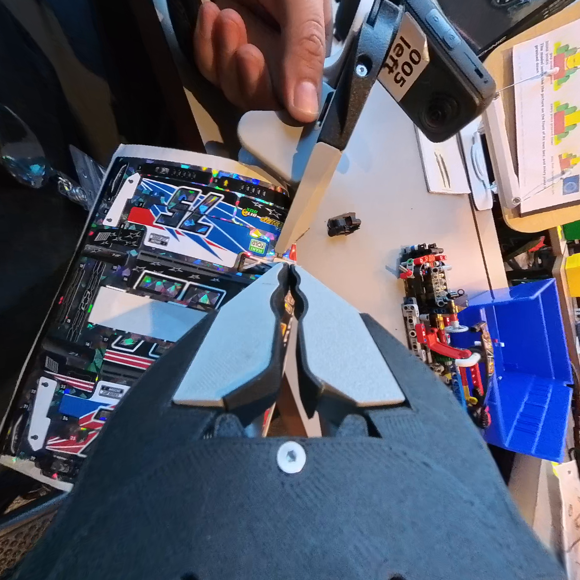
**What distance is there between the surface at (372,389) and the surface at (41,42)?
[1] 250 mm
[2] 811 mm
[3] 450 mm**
[1] 250 mm

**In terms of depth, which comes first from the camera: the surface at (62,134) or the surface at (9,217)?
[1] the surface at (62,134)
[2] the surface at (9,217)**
[2] the surface at (9,217)

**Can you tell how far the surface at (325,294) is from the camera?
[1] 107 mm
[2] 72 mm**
[1] 107 mm

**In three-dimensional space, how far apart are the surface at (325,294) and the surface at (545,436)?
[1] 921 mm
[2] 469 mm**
[2] 469 mm

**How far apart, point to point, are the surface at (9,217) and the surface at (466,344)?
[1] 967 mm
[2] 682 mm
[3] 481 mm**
[3] 481 mm

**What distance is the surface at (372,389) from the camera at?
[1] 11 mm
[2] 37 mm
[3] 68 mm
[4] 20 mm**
[3] 68 mm

